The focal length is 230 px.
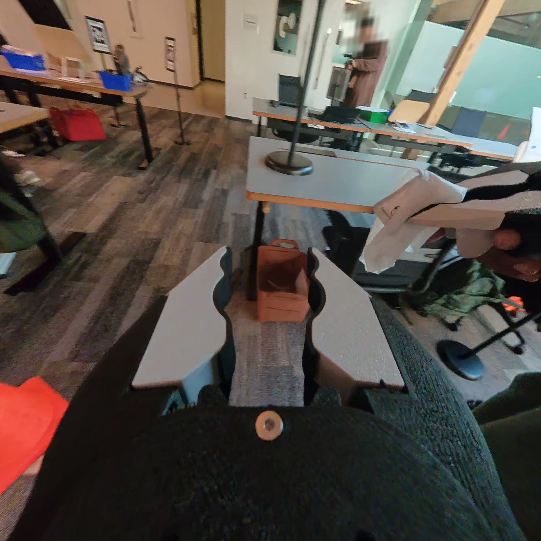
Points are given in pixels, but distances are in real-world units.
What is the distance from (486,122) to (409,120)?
11.919ft

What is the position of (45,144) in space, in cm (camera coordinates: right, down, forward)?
(-262.8, -147.5, 265.5)

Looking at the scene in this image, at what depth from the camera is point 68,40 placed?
6.164ft

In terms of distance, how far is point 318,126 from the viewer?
7.877 ft

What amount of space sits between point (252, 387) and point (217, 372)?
1.19m

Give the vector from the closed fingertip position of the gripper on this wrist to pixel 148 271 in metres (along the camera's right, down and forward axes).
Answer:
(-0.832, 0.021, 1.397)

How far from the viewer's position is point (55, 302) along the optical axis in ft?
4.22

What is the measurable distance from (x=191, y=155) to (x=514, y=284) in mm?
3492

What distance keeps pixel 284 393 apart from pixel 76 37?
3.10 metres

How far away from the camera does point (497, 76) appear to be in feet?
13.22

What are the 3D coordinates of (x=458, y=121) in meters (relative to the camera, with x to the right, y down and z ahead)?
(2.741, -2.177, 3.318)

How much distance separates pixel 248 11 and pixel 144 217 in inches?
169.61

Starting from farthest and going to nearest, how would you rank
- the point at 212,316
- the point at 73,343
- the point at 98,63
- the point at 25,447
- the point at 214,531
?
the point at 98,63 → the point at 73,343 → the point at 25,447 → the point at 212,316 → the point at 214,531

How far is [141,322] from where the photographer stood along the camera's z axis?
0.08 metres

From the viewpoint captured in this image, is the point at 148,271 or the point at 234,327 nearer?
the point at 234,327

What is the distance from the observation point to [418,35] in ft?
12.15

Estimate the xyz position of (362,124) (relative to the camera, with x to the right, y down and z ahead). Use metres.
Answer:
(0.986, -1.558, 2.426)

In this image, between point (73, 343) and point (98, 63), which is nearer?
point (73, 343)

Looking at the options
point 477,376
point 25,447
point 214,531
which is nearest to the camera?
point 214,531

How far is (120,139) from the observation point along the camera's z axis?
124.24 inches

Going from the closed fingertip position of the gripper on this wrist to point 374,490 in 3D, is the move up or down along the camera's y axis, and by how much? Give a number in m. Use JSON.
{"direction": "down", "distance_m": 0.055}

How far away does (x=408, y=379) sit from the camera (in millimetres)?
63

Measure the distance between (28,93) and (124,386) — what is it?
3.70 metres

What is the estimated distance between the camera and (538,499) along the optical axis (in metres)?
0.19

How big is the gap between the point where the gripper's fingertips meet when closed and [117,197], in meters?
2.54

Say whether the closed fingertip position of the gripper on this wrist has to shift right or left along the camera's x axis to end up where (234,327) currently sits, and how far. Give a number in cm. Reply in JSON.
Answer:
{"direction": "left", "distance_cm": 21.6}

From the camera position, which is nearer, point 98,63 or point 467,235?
point 467,235
